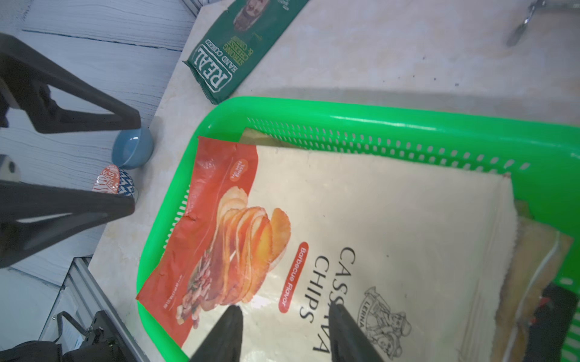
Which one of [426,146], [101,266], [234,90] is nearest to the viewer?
[426,146]

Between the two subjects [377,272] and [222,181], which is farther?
[222,181]

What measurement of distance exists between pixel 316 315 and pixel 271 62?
0.38m

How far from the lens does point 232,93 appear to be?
0.40 m

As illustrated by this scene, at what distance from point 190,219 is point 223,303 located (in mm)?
106

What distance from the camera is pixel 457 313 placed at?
113 mm

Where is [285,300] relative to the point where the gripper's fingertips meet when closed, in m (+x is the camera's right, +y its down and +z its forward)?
(-0.001, 0.023, 0.054)

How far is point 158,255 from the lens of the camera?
25.3 centimetres

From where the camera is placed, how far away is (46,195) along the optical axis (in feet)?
0.35

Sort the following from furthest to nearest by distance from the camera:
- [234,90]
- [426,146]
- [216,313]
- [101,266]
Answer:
[101,266]
[234,90]
[216,313]
[426,146]

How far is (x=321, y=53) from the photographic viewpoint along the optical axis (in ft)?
1.04

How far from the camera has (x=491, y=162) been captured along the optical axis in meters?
0.13

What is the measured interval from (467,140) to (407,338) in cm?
11.9

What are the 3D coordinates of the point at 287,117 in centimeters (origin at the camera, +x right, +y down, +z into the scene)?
(0.2, -7.2, 20.7)

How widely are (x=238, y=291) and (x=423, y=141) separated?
0.18 meters

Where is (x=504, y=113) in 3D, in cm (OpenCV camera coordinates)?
(21.0, -7.2, 19.6)

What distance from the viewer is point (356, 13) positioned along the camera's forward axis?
0.30m

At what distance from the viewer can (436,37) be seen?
0.792 ft

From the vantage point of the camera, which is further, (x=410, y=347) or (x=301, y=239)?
(x=301, y=239)

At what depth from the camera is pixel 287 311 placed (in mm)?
147

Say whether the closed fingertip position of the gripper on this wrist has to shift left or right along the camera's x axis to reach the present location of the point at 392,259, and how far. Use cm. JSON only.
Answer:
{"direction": "right", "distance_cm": 6.8}

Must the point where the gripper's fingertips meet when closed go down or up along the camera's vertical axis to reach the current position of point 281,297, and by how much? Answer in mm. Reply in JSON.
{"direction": "down", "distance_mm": 22}

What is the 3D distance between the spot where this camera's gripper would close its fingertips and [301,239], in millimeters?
67

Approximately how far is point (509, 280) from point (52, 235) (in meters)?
0.27

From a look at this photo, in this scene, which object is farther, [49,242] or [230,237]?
[230,237]

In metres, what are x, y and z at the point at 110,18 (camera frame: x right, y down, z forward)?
(-0.392, -0.363, 0.452)

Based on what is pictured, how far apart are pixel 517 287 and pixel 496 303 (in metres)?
0.02
